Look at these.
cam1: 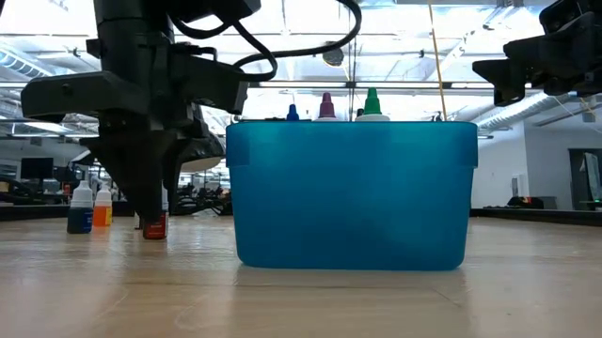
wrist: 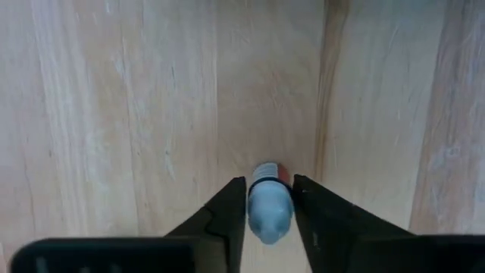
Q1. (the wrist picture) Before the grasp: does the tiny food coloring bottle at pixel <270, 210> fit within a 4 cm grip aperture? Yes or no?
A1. yes

